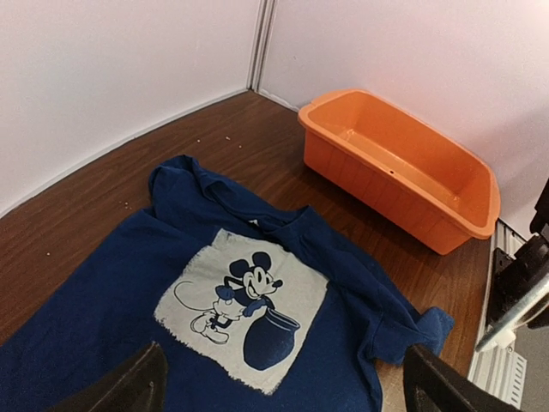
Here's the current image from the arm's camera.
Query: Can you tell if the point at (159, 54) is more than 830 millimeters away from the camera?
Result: no
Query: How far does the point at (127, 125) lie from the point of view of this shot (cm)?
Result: 51.1 centimeters
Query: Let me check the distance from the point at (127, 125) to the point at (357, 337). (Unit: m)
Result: 0.556 meters
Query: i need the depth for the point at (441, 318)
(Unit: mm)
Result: 329 millimeters
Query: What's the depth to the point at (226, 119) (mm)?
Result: 606 millimeters
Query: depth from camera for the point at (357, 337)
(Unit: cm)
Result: 32.3 centimeters
